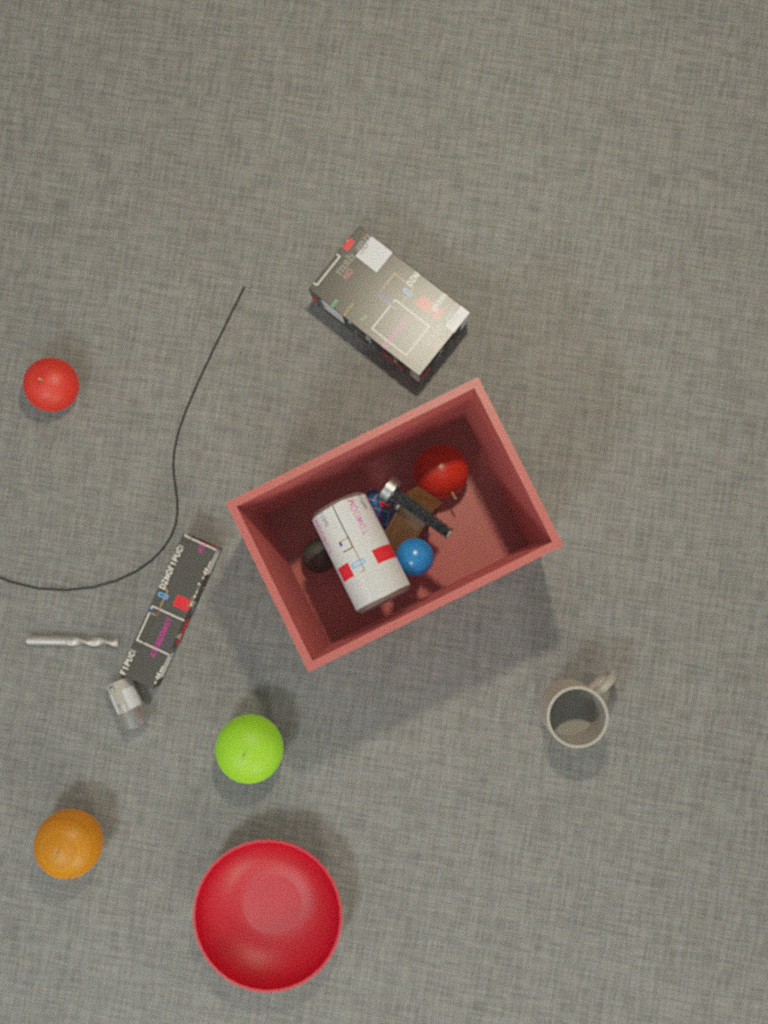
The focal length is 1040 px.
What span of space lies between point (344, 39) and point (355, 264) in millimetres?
321

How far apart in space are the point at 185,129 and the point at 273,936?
1.035 meters

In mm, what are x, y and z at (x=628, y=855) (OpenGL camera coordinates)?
(304, -427, -1299)

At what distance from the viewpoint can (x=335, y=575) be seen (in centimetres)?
132.3

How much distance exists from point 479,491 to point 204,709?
0.444m

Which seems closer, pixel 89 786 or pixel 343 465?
pixel 343 465

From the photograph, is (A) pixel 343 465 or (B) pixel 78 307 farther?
(B) pixel 78 307

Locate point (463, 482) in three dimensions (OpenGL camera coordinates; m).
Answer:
(0.097, 0.036, -1.278)

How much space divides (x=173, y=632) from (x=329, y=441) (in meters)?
0.308

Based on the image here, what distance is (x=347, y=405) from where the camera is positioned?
4.380ft

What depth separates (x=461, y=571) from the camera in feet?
4.325

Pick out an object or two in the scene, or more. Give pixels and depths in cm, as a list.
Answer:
- box [171,611]: 128.9 cm
- mug [576,710]: 130.5 cm

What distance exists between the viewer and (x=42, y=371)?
4.220 feet

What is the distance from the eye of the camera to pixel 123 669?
1.287 m

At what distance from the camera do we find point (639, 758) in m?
1.304

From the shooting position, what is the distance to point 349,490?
1.327m

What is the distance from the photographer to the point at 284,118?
53.32 inches
